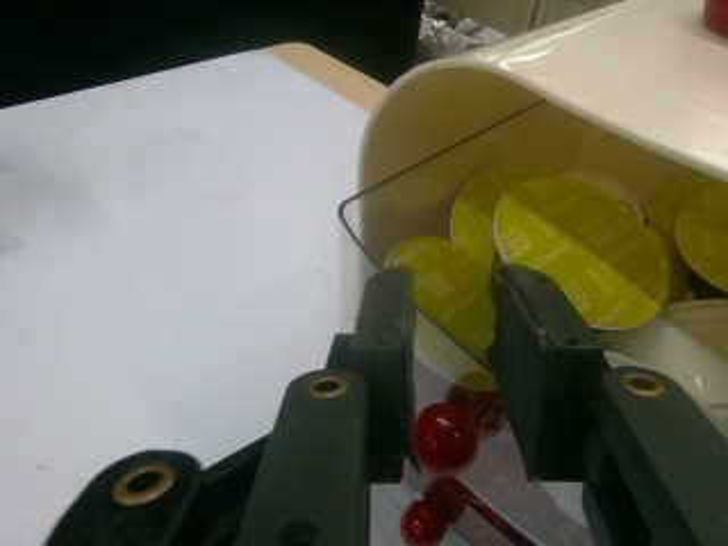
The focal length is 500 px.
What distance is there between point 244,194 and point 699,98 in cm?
35.1

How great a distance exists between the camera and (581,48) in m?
0.106

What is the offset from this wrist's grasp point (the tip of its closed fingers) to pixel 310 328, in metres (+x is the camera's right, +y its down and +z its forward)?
(-0.051, 0.026, 0.201)

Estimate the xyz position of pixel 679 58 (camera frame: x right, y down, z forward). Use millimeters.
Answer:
(71, -48, 105)

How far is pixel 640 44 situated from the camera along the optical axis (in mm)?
110

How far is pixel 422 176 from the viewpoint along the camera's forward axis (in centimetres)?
15.4

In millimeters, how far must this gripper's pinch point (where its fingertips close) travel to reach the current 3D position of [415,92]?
55

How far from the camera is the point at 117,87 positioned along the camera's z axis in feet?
1.657

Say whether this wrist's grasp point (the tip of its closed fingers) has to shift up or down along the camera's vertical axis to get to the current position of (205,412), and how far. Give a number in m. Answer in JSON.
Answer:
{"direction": "down", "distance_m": 0.066}

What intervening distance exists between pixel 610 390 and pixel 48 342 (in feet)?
1.034

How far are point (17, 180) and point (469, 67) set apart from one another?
1.347 feet

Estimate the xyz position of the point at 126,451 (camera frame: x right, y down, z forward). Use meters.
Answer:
(-0.117, 0.089, 0.254)

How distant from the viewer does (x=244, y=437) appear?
26.1 centimetres

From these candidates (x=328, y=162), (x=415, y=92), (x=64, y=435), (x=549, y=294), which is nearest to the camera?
(x=549, y=294)

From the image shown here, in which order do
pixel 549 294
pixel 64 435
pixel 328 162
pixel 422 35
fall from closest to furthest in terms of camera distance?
1. pixel 549 294
2. pixel 64 435
3. pixel 328 162
4. pixel 422 35

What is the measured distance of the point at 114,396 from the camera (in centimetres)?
27.5

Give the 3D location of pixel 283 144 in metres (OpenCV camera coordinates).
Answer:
(-0.072, -0.117, 0.457)

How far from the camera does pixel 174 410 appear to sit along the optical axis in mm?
271

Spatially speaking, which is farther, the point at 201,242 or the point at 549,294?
the point at 201,242

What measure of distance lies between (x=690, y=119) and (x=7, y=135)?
0.508 meters

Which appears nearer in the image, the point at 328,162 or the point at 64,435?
the point at 64,435

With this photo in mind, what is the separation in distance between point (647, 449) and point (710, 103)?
2.86 inches

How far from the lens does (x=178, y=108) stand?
0.487 meters

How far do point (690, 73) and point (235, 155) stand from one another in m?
0.388

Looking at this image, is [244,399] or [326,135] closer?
[244,399]

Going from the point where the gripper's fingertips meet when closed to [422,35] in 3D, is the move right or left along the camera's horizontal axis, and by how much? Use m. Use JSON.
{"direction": "right", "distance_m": 0.232}

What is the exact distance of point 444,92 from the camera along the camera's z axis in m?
0.127
